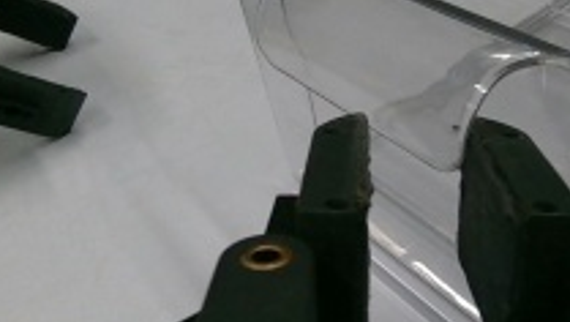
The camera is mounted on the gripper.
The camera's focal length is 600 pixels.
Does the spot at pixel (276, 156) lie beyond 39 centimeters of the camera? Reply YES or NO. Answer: NO
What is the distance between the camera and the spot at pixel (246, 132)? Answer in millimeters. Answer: 264 millimeters
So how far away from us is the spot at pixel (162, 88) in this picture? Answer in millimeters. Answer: 304 millimeters
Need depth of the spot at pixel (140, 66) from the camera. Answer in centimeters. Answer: 32 centimeters
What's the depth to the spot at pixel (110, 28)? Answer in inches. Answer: 14 inches
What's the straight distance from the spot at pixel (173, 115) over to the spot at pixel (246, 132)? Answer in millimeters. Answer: 41 millimeters
